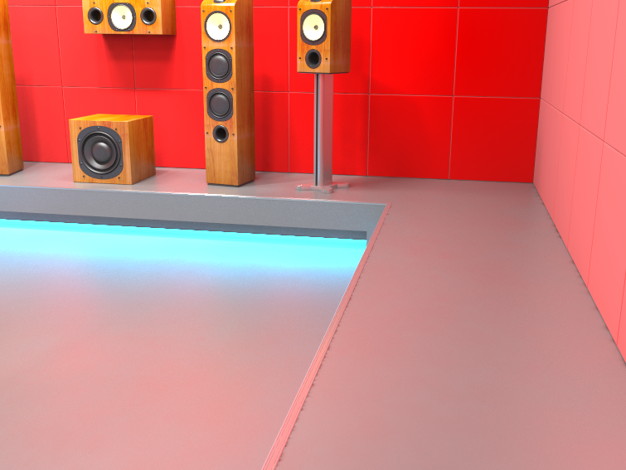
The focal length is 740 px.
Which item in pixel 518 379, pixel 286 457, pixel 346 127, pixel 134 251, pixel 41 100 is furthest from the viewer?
pixel 41 100

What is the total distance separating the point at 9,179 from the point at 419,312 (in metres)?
3.02

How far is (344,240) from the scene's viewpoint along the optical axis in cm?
403

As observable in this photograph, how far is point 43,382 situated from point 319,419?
1133mm

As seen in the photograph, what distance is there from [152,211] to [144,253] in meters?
0.35

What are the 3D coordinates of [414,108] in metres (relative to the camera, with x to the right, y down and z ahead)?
(0.61, -0.76, 4.41)

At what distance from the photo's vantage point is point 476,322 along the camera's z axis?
2171 mm

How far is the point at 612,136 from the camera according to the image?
2.22m

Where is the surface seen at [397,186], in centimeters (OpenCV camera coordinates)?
(49, -28, 426)

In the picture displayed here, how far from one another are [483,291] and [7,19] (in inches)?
134

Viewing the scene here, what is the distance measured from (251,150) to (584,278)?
227 cm

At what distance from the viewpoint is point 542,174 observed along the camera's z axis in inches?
155

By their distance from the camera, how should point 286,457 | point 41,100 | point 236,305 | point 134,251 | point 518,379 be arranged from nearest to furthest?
point 286,457
point 518,379
point 236,305
point 134,251
point 41,100

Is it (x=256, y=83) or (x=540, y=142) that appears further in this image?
(x=256, y=83)

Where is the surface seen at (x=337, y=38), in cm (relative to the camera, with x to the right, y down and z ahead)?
(13, -104, 389)

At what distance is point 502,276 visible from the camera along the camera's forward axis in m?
2.61

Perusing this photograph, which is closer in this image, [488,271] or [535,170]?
[488,271]

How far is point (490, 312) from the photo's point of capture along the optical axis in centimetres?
225

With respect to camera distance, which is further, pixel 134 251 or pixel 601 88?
pixel 134 251

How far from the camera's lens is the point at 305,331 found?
276cm

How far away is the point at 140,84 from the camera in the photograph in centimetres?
470

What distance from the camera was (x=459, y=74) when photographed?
4307 mm

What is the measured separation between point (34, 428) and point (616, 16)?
6.94 ft
